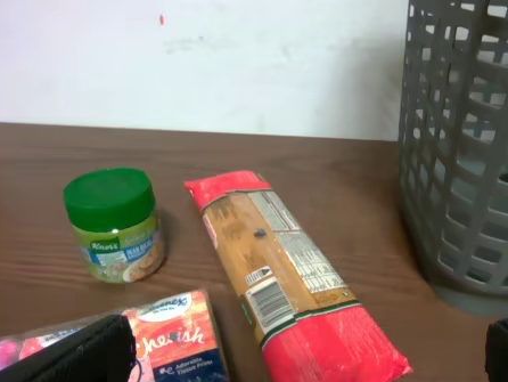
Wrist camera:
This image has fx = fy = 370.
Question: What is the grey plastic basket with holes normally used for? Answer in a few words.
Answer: Holding or storing things.

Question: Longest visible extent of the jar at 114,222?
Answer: 10.0 cm.

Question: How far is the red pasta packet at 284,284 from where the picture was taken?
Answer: 29.0 cm.

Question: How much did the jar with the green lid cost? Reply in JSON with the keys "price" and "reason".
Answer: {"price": null, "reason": "The photo doesn't show what the jar cost, so I can't tell."}

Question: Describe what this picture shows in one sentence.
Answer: A small green-lidded jar, a red and brown packet with a barcode, a colourful tissue pack and a grey perforated plastic basket are on a brown wooden-looking surface in front of a white wall, with dark gripper fingers at the edges.

